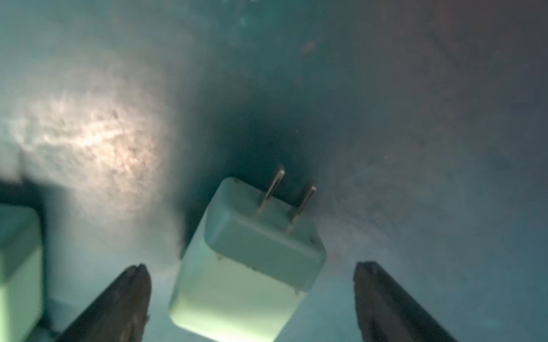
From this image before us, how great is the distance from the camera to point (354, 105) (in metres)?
0.110

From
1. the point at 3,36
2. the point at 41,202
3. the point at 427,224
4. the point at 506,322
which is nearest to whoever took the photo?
the point at 3,36

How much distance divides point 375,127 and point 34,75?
12.7 cm

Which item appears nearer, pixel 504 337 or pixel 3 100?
pixel 3 100

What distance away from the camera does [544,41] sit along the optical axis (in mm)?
115

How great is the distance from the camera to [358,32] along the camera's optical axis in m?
0.101

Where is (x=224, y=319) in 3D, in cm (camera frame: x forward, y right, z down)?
(10.0, -1.7, 4.6)

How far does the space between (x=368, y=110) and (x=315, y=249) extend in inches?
2.08

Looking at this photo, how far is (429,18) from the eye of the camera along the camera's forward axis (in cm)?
10.4

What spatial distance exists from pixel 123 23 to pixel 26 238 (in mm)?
79

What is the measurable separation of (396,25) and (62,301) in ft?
0.552

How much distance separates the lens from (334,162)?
11.7 cm

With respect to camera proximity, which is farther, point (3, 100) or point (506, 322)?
point (506, 322)

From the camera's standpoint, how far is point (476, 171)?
0.425ft

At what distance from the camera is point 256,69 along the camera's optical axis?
0.325 ft

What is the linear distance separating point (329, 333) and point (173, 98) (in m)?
0.123

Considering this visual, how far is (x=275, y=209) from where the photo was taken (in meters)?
0.108

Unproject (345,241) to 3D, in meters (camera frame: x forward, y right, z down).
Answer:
(0.130, 0.030, 0.027)

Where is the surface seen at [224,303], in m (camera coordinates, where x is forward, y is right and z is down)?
(0.097, -0.017, 0.040)

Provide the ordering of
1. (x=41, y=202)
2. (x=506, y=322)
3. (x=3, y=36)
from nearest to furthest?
(x=3, y=36) → (x=41, y=202) → (x=506, y=322)

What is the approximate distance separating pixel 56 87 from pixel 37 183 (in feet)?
0.117

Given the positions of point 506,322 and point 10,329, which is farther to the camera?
point 506,322

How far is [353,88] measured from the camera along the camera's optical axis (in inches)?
4.25
